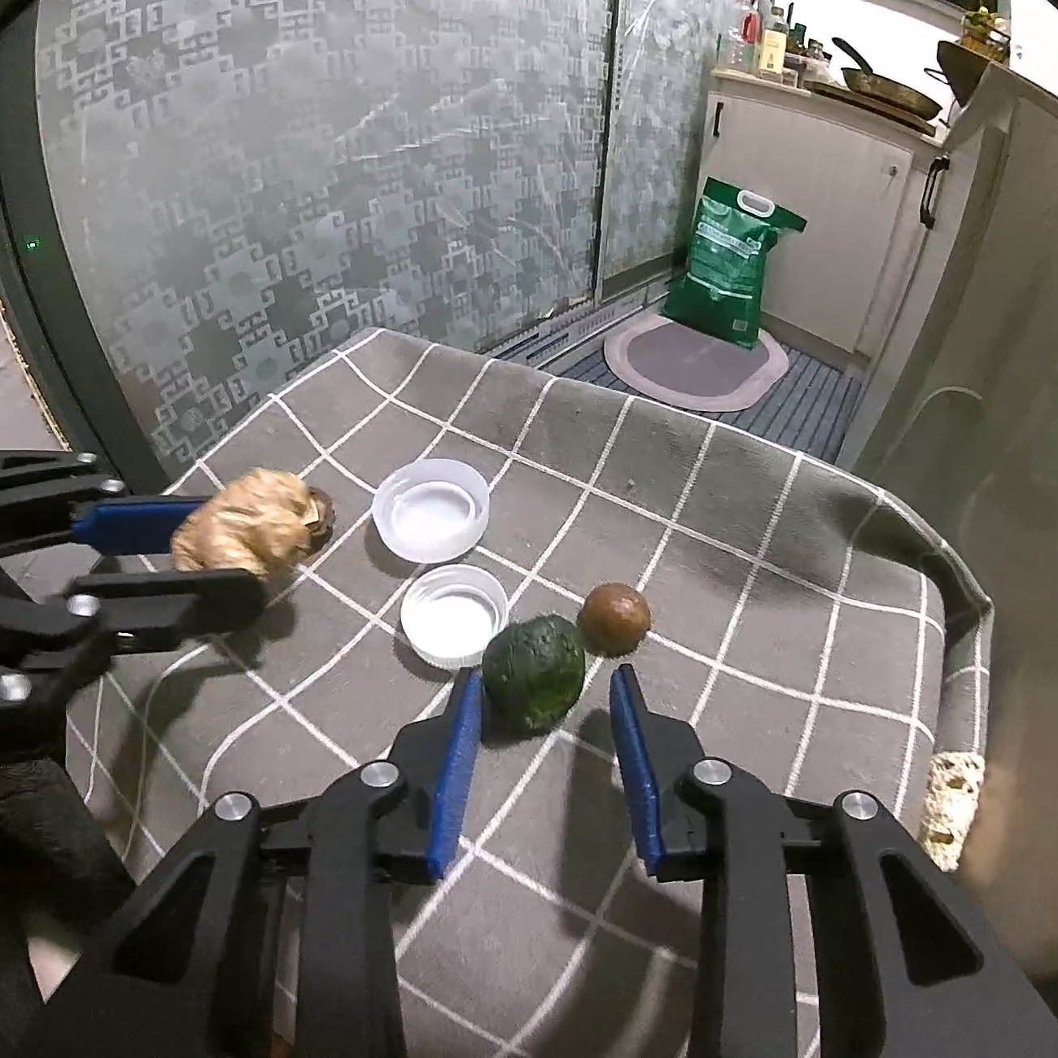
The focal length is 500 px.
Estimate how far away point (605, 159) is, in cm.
74.6
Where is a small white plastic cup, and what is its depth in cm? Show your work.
Location: (430, 509)
Edges: (372, 511), (488, 511)
Size in the image = 488 - 372 = 116 px
Real size ≈ 4.1 cm
Depth = focal length * real size / size in the image = 500 * 4.1 / 116 = 17.7 cm
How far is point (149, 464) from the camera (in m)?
0.427
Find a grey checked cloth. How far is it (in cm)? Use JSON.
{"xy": [819, 637], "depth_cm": 14.0}
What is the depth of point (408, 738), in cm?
9.2
